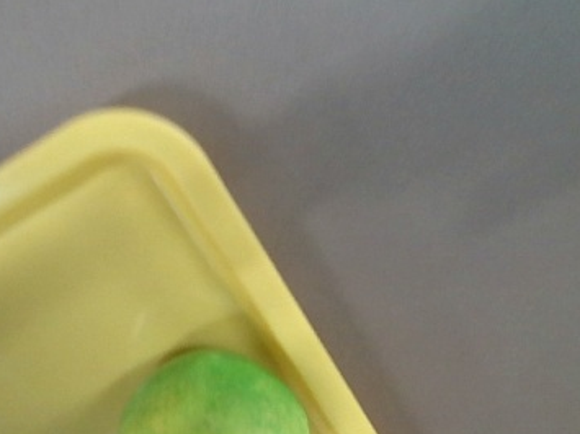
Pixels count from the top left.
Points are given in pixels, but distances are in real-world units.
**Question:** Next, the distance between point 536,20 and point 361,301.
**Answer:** I'd say 13 cm.

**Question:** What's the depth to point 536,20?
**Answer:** Roughly 26 cm.

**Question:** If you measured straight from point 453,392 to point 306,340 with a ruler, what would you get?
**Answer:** My estimate is 10 cm.

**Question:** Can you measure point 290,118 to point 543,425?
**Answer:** It comes to 20 cm.

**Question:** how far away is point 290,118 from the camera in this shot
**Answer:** About 26 cm from the camera.

